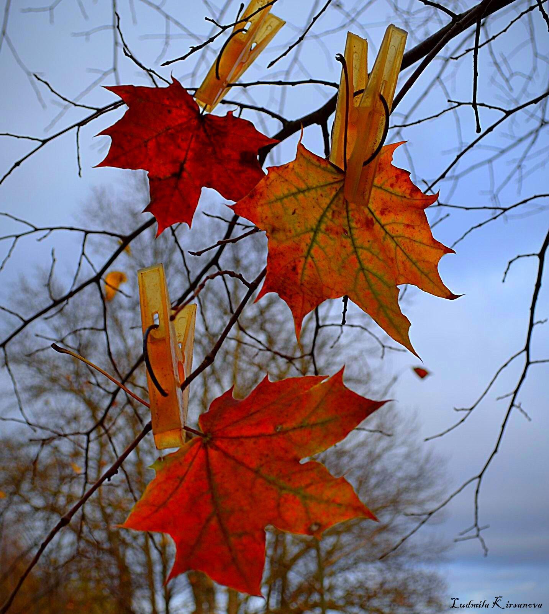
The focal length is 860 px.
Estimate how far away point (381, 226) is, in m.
0.39
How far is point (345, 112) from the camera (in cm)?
35.2
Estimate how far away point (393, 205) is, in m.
0.39
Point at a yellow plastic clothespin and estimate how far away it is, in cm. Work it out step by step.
Pixel: (164, 356)
Endpoints: (159, 264), (174, 446)
Span in the image = √((174 - 159)² + (446 - 264)²) = 183 px
True span ≈ 7.1 cm
Depth = focal length · true span / span in the image = 860 · 7.1 / 183 = 33.4 cm
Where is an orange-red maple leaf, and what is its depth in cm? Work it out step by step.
Pixel: (254, 476)
Endpoints: (169, 576), (355, 393)
Span in the image = √((355 - 169)² + (576 - 393)²) = 261 px
True span ≈ 10.5 cm
Depth = focal length · true span / span in the image = 860 · 10.5 / 261 = 34.6 cm
